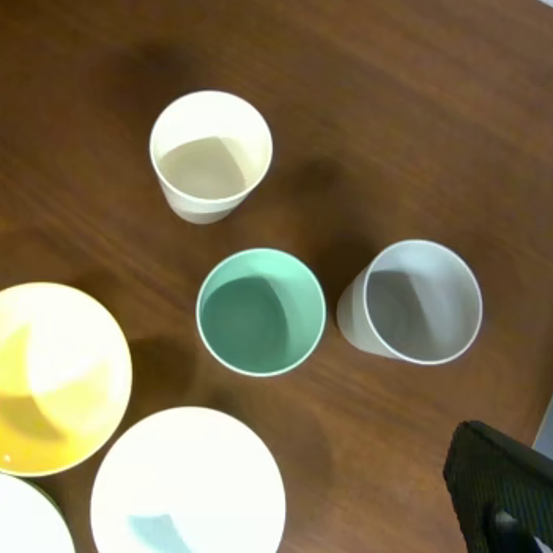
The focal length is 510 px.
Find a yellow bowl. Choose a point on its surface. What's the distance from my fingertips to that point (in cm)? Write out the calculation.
Where the fingertips would meet: at (203, 452), depth ≈ 9.5 cm
Yellow bowl: at (35, 378), depth ≈ 36.7 cm
Ahead = object depth - fingertip depth = 36.7 - 9.5 = 27.2 cm
Right of the fingertips ≈ -12.4 cm
Down from the fingertips ≈ 4.4 cm
Distance = √(ahead² + right² + down²) = √(27.2² + (-12.4)² + 4.4²) = 30.2 cm
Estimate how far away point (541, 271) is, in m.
0.414
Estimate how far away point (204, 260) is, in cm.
39.6
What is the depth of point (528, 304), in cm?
40.8
